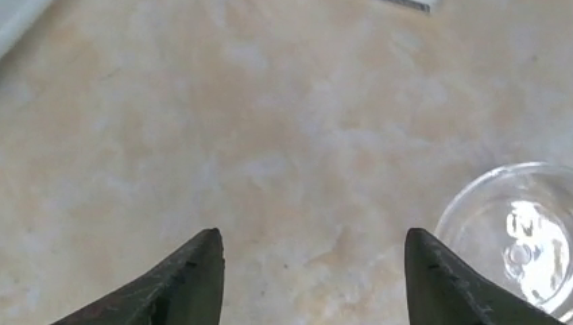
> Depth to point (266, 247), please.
0.295 m.
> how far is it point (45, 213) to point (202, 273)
0.229 m
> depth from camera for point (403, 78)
I'd say 0.284 m.
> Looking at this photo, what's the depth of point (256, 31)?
Looks like 0.300 m.
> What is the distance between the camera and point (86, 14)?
I'd estimate 0.320 m.
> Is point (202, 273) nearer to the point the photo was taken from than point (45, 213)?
Yes.
